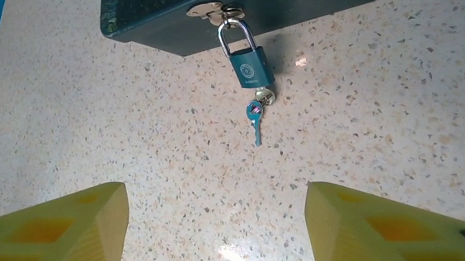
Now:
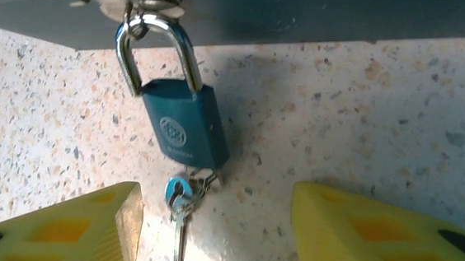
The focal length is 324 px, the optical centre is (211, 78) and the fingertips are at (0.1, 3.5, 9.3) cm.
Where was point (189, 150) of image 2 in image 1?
[255, 78]
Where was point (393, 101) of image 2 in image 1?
[345, 37]
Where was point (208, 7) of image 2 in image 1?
[253, 11]
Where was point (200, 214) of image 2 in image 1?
[266, 118]
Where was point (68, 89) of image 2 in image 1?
[181, 79]
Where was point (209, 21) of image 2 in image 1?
[255, 18]
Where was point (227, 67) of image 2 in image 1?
[267, 43]
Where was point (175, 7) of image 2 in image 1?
[241, 13]
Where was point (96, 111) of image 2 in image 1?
[200, 85]
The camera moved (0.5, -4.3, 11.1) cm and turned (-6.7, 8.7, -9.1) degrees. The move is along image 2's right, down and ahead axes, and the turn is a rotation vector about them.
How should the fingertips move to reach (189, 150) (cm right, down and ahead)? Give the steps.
In image 1: (255, 78)
Lens distortion: small
Without the rotation = (255, 78) rotated by (6.7, -8.7, 9.1) degrees = (208, 43)
Parallax in y = 43 − 150 = -107 px
Pixels from centre = 43 − 78 = -35 px
Depth = (focal length × move down − pixels from centre × move ahead) / parallax = (324 × (-4.3) − (-35) × 11.1) / (-107) = (-1393.2 − (-388.5)) / (-107) = -1004.7 / (-107) = 9.4 cm
Right of the camera = (x − centre x) × depth / focal length = (189 − 211) × 9.4 / 324 = -0.6 cm
Down from the camera = (y − centre y) × depth / focal length = (150 − 78) × 9.4 / 324 = 2.1 cm
From the fingertips = (right, down, depth) − fingertips = (-0.6, 2.1, 9.4) − (0.1, 3.5, 9.3) = (-0.7, -1.4, 0.1) cm
Would closing now pinch that exact spot? maybe
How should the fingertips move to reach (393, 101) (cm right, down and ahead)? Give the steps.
In image 1: (345, 37)
Lens distortion: small
Without the rotation = (345, 37) rotated by (6.7, -8.7, 9.1) degrees = (300, 18)
Parallax in x = 300 − 393 = -93 px
Pixels from centre = 300 − 211 = 89 px
Depth = (focal length × move right − pixels from centre × move ahead) / parallax = (324 × 0.5 − 89 × 11.1) / (-93) = (162 − 987.9) / (-93) = -825.9 / (-93) = 8.9 cm
Right of the camera = (x − centre x) × depth / focal length = (393 − 211) × 8.9 / 324 = 5.0 cm
Down from the camera = (y − centre y) × depth / focal length = (101 − 78) × 8.9 / 324 = 0.6 cm
From the fingertips = (right, down, depth) − fingertips = (5.0, 0.6, 8.9) − (0.1, 3.5, 9.3) = (4.9, -2.9, -0.4) cm
Would closing now pinch that exact spot? no
